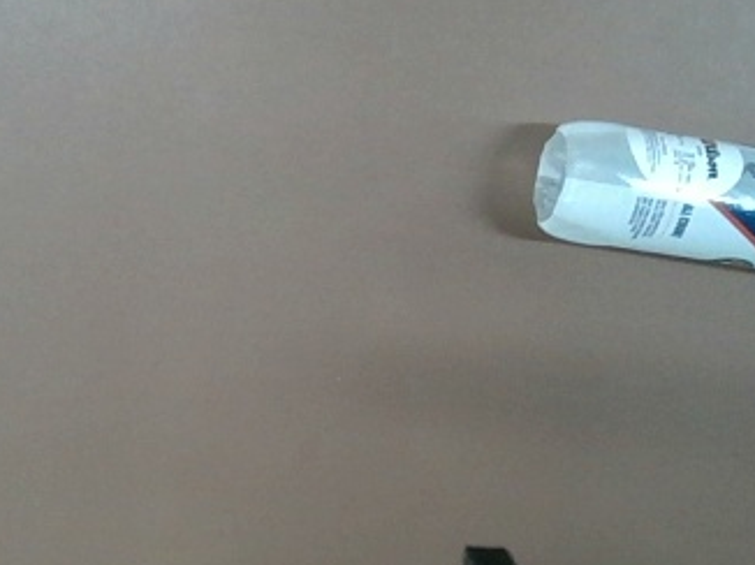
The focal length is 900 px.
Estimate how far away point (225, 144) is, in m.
0.598
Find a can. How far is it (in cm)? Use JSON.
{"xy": [651, 191], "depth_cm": 52.3}
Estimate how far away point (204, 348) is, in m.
0.623
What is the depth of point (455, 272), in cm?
60.8
